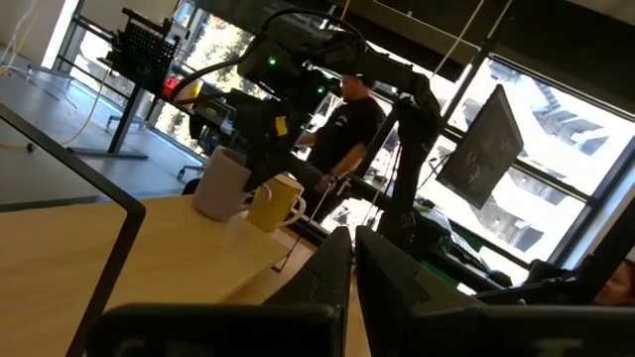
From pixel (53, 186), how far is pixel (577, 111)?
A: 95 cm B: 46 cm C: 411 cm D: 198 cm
C

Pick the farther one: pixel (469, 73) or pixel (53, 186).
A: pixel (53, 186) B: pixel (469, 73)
B

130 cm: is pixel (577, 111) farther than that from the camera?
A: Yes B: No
A

